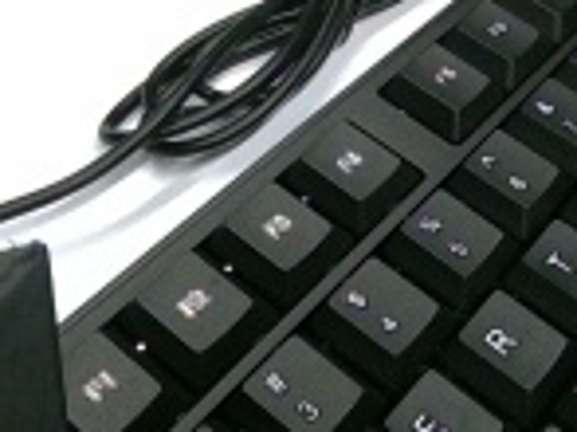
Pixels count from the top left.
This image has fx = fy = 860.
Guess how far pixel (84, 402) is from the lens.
124 millimetres.
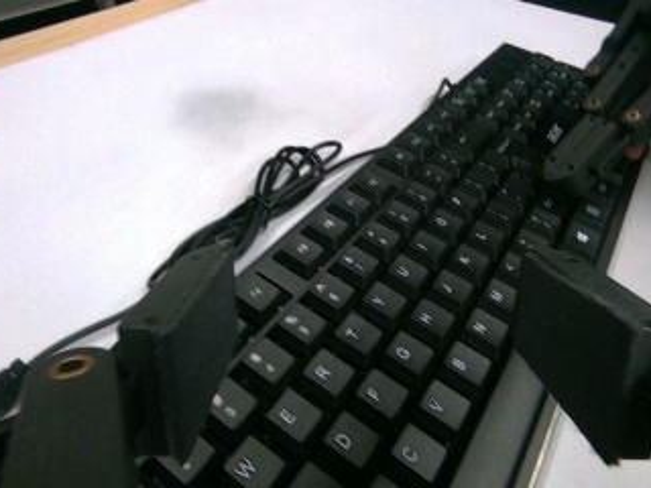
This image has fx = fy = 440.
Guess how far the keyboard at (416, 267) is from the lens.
188 millimetres.
